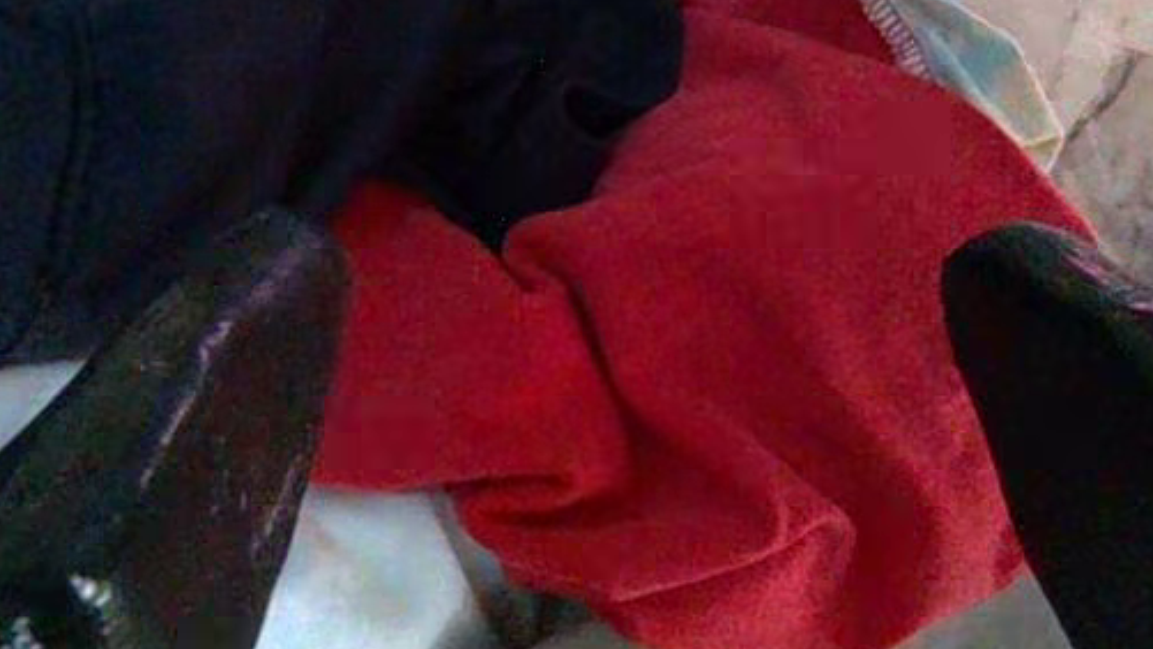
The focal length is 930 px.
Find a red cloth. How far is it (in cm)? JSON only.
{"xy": [691, 408], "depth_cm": 15.3}
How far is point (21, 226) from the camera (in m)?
0.148
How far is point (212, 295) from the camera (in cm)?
7.5
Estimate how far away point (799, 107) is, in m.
0.184
